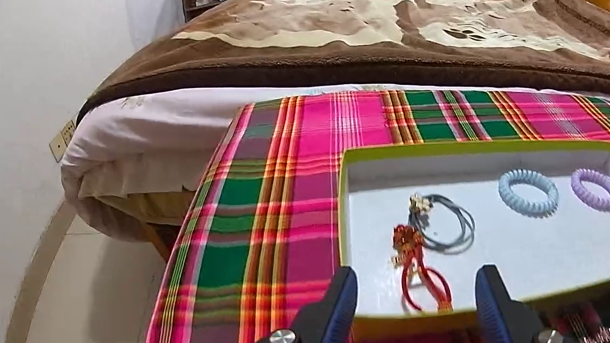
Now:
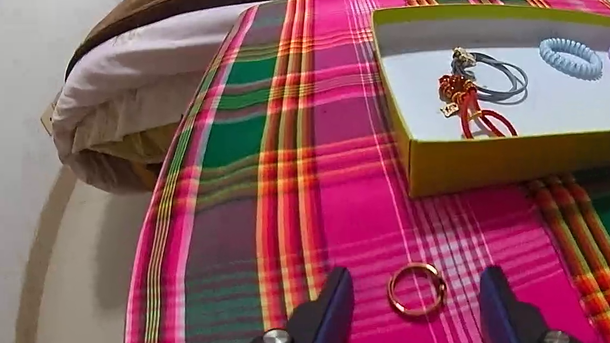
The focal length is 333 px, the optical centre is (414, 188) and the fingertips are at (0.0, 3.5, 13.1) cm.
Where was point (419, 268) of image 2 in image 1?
out of view
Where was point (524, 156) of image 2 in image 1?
[450, 320]
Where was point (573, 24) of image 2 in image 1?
[540, 152]
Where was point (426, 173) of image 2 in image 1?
[364, 331]
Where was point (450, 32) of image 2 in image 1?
[415, 169]
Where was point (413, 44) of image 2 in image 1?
[380, 180]
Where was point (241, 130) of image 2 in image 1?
[228, 256]
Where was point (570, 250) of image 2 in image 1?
out of view
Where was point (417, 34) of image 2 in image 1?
[384, 172]
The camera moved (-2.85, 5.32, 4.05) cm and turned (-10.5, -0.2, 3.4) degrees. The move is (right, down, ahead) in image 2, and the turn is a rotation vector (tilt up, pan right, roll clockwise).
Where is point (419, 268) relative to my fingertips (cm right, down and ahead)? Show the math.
Same point in image 1: out of view, so can't triangulate
Depth by eye ≈ 13.0 cm
Right of the camera = (x - centre x) × depth / focal length = (419 - 414) × 13.0 / 333 = 0.2 cm
Down from the camera = (y - centre y) × depth / focal length = (268 - 188) × 13.0 / 333 = 3.1 cm
From the fingertips = (right, down, depth) - fingertips = (0.2, 3.1, 13.0) - (0.0, 3.5, 13.1) = (0.2, -0.4, -0.1) cm
Between the fingers? yes
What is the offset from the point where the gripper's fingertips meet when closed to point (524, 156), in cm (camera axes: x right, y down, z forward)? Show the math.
Same point in image 1: (450, 320)
Lens distortion: too large to triangulate
Depth by eye ≈ 14.0 cm
Right of the camera ≈ 4.8 cm
Down from the camera ≈ -1.4 cm
From the fingertips = (right, down, depth) - fingertips = (4.8, -1.4, 14.0) - (0.0, 3.5, 13.1) = (4.8, -4.9, 0.9) cm
Between the fingers? no
